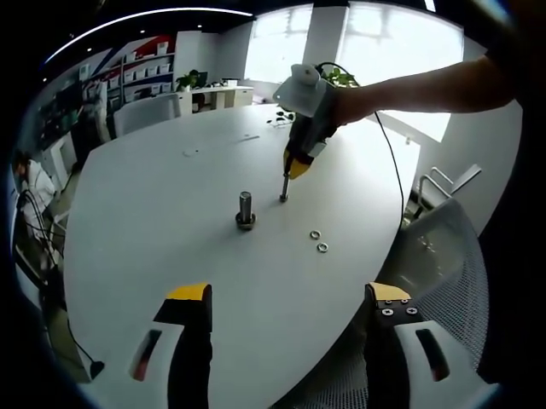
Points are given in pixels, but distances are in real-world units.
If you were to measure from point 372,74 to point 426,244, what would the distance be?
270.5 cm

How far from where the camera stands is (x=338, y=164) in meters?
0.559

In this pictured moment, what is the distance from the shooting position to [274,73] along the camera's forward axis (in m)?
2.871

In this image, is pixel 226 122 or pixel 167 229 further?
pixel 226 122

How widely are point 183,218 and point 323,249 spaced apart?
0.257m

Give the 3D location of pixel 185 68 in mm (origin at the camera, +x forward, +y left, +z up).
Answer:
(3016, 2423, 3517)

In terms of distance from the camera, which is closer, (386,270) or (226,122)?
(386,270)

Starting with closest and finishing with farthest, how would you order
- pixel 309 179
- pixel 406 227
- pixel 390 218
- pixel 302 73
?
pixel 302 73 → pixel 406 227 → pixel 390 218 → pixel 309 179

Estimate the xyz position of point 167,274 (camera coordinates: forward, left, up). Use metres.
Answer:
(0.212, 0.167, -0.097)

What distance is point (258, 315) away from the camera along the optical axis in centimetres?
19.7

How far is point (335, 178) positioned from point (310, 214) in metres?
0.184

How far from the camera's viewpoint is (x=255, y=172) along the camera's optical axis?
447 millimetres

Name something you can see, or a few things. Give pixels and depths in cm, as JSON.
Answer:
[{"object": "thin small bolt", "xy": [283, 192], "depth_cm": 36.3}, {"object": "large upright bolt", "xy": [246, 210], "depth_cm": 28.3}]

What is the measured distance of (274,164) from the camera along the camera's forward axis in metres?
0.498

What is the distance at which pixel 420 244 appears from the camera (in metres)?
0.298

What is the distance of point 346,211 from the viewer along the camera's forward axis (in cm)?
37.8

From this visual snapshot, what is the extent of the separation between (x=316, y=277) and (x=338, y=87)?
0.296 meters

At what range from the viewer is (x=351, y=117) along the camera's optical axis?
0.240 meters
